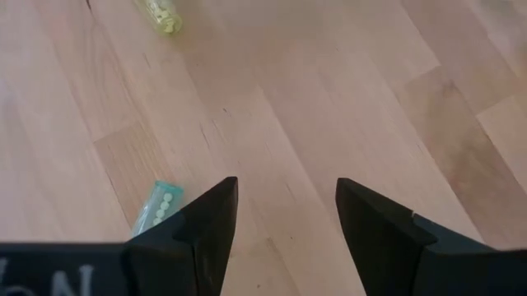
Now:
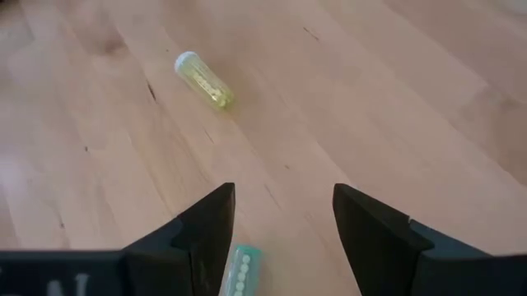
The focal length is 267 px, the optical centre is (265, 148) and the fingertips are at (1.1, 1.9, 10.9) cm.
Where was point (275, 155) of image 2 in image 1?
[217, 97]
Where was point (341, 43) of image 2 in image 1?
out of view
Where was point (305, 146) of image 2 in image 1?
[249, 94]
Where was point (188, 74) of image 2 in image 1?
out of view
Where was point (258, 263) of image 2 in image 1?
[180, 202]
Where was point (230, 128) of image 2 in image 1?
[172, 57]
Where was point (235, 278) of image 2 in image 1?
[153, 213]
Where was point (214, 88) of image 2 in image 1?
[161, 8]
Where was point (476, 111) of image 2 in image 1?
[422, 91]
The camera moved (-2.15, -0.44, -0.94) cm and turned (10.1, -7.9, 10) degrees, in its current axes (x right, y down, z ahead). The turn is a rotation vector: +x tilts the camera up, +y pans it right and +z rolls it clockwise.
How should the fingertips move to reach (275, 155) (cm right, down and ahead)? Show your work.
Same point in image 1: (217, 97)
Lens distortion: small
Corrected for the turn = (217, 97) rotated by (-10.1, 7.9, -10) degrees = (251, 151)
Disparity in x = 251 - 275 = -24 px
Pixels from centre = 251 - 265 = -14 px
Depth = (focal length * move right - pixels from centre * move ahead) / disparity = (267 * (-2.15) - (-14) * (-0.94)) / (-24) = (-574.05 - 13.16) / (-24) = -587.21 / (-24) = 24.5 cm
Right of the camera = (x - centre x) * depth / focal length = (275 - 265) * 24.5 / 267 = 0.9 cm
Down from the camera = (y - centre y) * depth / focal length = (155 - 148) * 24.5 / 267 = 0.6 cm
From the fingertips = (right, down, depth) - fingertips = (0.9, 0.6, 24.5) - (1.1, 1.9, 10.9) = (-0.2, -1.3, 13.6) cm
If I closed now, would that point be between the fingertips? no
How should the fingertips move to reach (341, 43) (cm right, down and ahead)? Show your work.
Same point in image 1: out of view, so can't triangulate
Estimated depth ≈ 25.6 cm
Right of the camera = (x - centre x) * depth / focal length = (341 - 265) * 25.6 / 267 = 7.3 cm
Down from the camera = (y - centre y) * depth / focal length = (43 - 148) * 25.6 / 267 = -10.1 cm
From the fingertips = (right, down, depth) - fingertips = (7.3, -10.1, 25.6) - (1.1, 1.9, 10.9) = (6.2, -12.0, 14.7) cm
If I closed now, would that point be between the fingertips? no
